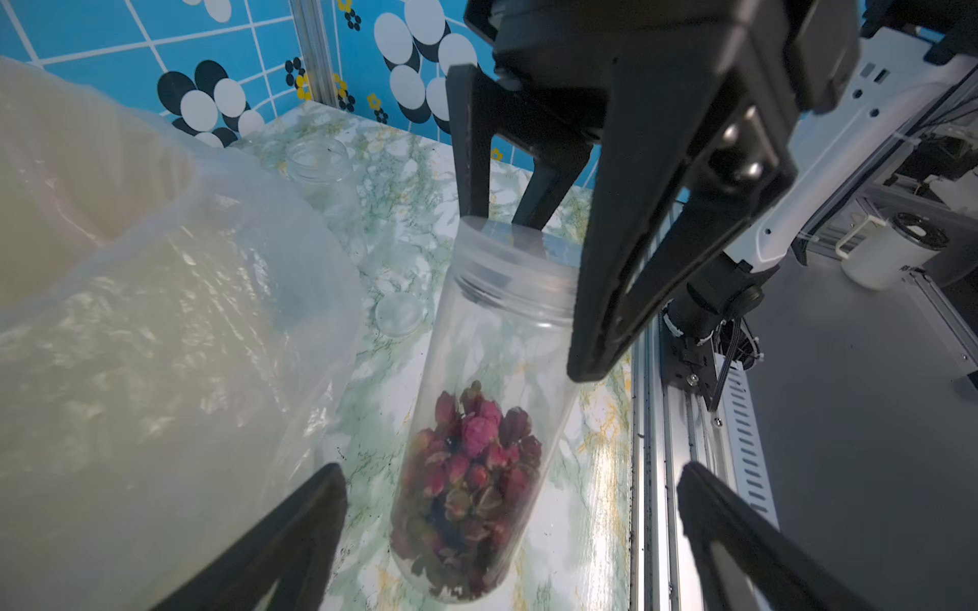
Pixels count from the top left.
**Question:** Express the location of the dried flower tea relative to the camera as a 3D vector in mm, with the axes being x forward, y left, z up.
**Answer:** (119, 12, -62)

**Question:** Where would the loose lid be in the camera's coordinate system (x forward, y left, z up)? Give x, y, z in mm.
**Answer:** (433, 135, -33)

